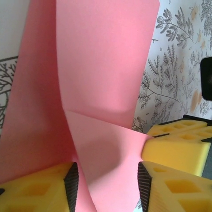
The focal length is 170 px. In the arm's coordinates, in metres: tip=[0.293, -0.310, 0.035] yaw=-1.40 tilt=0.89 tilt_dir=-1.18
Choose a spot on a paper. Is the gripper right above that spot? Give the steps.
Paper: at (107, 145)
Spot straight below the gripper: (86, 158)
Offset right in the picture ≈ 0.015 m
Offset up in the picture ≈ 0.004 m
Picture right, in the arm's axes = (cos(yaw), sin(yaw)) = (cos(-1.40), sin(-1.40)) = (0.170, -0.985)
Picture up, in the arm's axes = (-sin(yaw), cos(yaw)) = (0.985, 0.170)
Move = offset right × picture right + offset up × picture up = 0.015 × (0.170, -0.985) + 0.004 × (0.985, 0.170) = (0.006, -0.014) m
New position = tip + move = (0.293, -0.310) + (0.006, -0.014) = (0.299, -0.324) m
Length of the move = √(0.006² + (-0.014)²) = 0.015 m
Lined up (within 0.02 m)? 0.015 < 0.02, so yes
